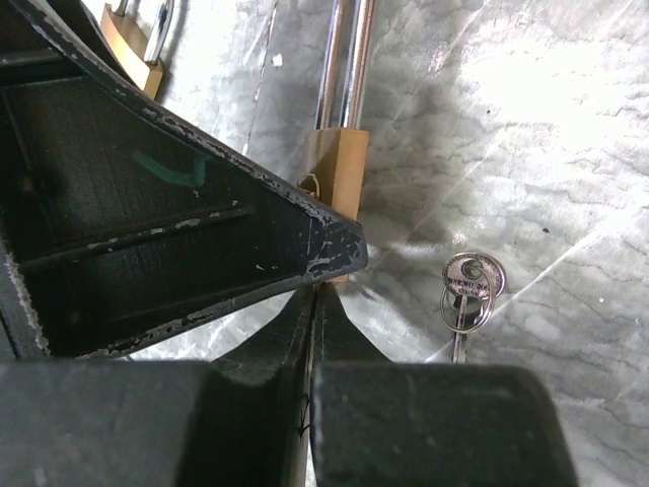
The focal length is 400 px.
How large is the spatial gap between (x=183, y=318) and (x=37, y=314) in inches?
1.13

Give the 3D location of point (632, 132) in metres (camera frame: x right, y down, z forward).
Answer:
(0.080, -0.029, 0.105)

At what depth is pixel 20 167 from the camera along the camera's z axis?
8.0 cm

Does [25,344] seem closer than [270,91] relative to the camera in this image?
Yes

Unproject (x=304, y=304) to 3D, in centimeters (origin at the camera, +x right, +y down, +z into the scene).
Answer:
(-0.8, 1.9, 11.8)

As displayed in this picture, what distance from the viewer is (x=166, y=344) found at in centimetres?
28.6

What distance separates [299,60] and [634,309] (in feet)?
0.497

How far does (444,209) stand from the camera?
14.1cm

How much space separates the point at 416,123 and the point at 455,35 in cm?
3.0

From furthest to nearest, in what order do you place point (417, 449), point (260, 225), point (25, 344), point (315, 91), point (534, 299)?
1. point (315, 91)
2. point (534, 299)
3. point (260, 225)
4. point (25, 344)
5. point (417, 449)

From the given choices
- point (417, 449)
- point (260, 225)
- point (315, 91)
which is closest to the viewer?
point (417, 449)

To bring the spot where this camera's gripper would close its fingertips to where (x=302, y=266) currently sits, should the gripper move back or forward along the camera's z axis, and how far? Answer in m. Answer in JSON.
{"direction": "back", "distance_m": 0.041}

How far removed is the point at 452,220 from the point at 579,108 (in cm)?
5.0

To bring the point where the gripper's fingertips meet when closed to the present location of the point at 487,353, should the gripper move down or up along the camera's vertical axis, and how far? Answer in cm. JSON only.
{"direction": "down", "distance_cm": 2.1}

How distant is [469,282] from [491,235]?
0.060 feet

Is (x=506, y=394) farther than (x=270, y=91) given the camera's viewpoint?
No

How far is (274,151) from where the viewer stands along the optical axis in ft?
0.620

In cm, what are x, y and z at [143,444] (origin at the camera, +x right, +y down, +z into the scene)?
(-1.4, 1.5, 3.0)

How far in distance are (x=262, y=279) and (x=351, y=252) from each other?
0.085ft

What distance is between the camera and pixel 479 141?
5.11 inches

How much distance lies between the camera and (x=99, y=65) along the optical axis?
0.256 ft

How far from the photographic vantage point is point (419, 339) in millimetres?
155

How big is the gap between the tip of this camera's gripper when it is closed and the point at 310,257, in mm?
43

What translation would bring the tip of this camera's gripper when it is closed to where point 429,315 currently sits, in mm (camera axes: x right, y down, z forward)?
(42, 9, 1)

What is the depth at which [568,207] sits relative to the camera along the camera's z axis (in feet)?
0.383

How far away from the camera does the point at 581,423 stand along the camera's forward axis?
4.84 inches

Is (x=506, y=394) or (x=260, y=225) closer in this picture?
(x=506, y=394)
